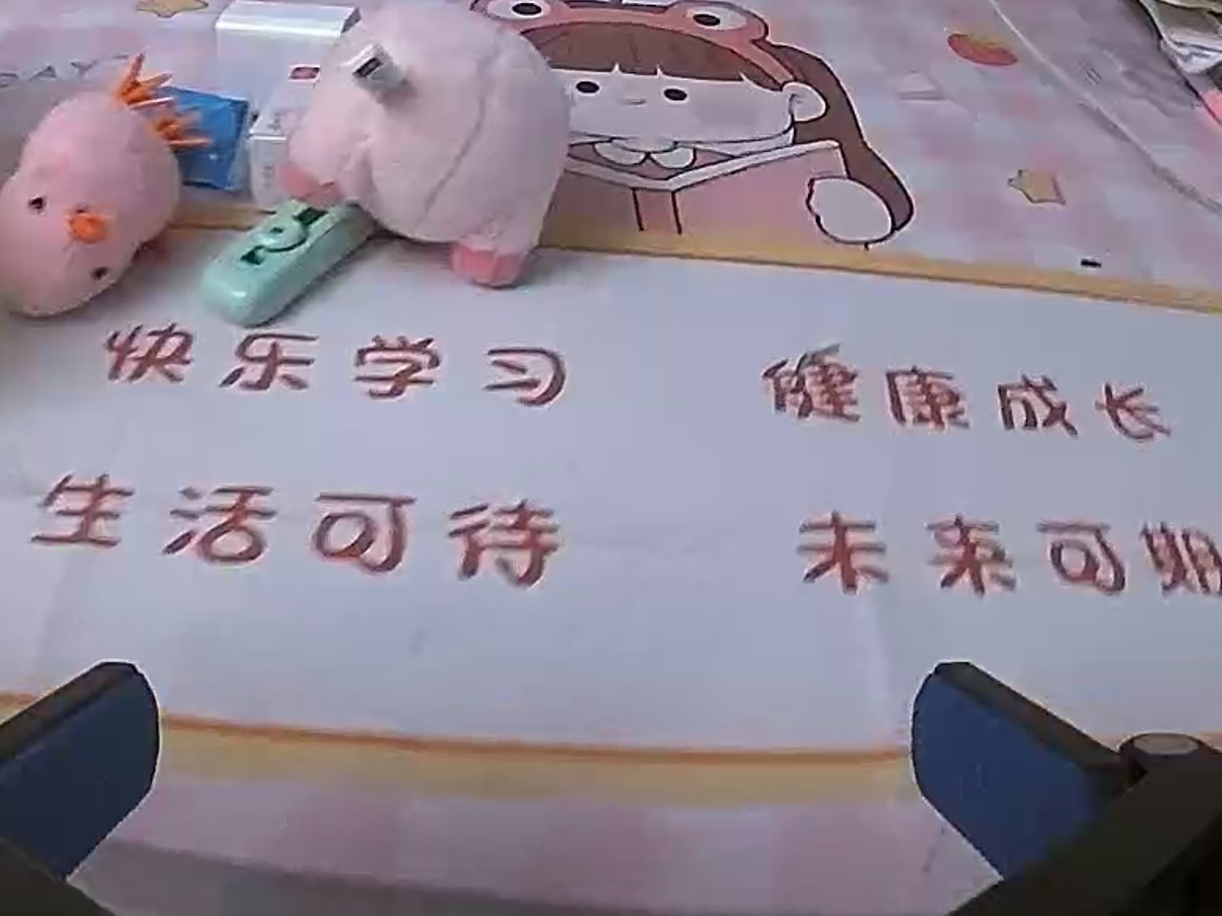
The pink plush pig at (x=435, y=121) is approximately 7.6 centimeters in width.
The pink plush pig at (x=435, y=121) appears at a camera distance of 32.1 centimeters.
